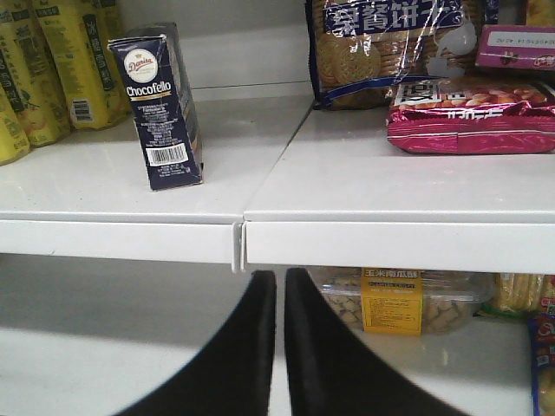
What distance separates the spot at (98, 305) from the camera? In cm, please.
Estimated at 72.5cm.
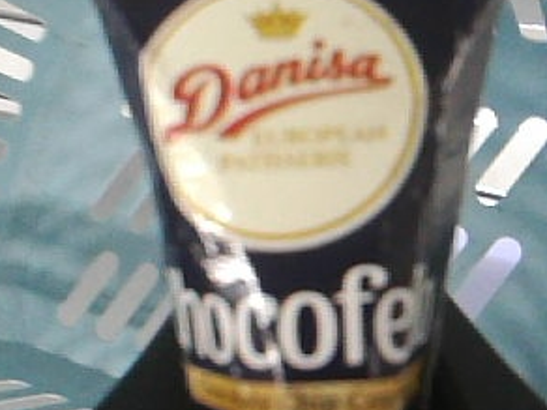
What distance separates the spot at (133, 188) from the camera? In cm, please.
Estimated at 37.3cm.
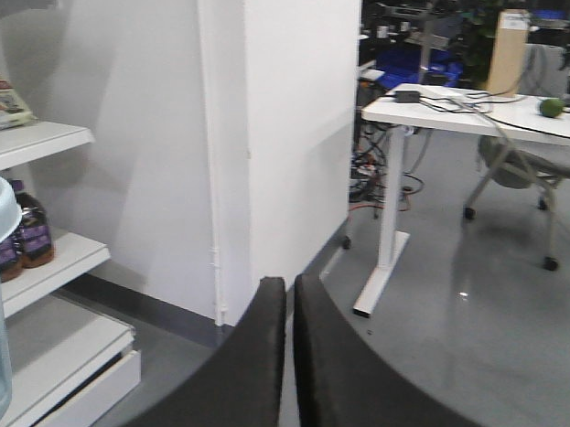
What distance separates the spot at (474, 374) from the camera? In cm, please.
Estimated at 138.7cm.
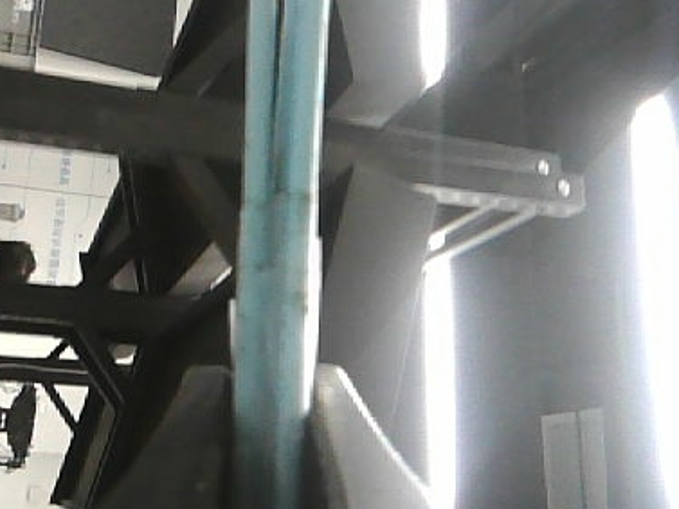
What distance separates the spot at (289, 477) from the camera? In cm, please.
Estimated at 6.3cm.
